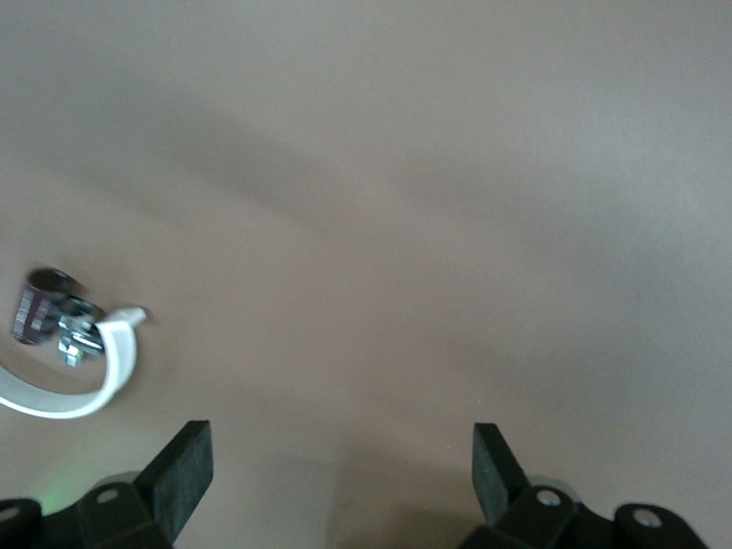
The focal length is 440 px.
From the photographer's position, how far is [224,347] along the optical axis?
373 millimetres

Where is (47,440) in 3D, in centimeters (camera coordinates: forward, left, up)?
(43.6, 31.9, -16.0)

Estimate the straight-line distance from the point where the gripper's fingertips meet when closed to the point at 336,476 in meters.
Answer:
0.287

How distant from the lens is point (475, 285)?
1.087 feet

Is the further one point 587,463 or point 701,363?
point 587,463

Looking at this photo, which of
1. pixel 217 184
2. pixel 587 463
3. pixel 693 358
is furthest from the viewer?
pixel 587 463

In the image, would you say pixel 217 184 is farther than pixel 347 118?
Yes

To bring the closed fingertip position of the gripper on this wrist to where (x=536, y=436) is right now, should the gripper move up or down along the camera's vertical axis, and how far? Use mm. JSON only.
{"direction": "down", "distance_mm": 74}

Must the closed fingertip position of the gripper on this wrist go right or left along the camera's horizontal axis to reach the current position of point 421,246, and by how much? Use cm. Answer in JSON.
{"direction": "right", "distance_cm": 4.8}

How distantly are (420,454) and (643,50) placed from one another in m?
0.348

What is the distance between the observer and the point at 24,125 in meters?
0.312

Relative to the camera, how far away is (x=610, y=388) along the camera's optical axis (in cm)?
35.7

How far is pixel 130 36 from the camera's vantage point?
0.928 feet

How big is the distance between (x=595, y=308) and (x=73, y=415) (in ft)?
1.484

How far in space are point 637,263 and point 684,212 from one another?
44 mm

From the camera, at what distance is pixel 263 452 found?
0.417 metres

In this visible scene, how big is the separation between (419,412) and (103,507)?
12.11 inches

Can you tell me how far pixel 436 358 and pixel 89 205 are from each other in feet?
0.961

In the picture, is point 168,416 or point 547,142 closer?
point 547,142

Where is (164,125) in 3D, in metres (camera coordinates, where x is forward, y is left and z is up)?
(0.304, 0.142, 0.106)

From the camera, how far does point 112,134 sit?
309mm

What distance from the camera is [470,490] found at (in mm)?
415

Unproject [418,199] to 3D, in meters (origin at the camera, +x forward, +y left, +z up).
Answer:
(0.310, -0.034, 0.056)

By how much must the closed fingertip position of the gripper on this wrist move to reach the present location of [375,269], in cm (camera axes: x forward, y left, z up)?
(16.9, -1.5, 7.0)

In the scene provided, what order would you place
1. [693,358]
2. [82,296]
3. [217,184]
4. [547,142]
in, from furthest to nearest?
[82,296]
[693,358]
[217,184]
[547,142]

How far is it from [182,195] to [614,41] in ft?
0.984

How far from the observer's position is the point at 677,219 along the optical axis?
0.981ft
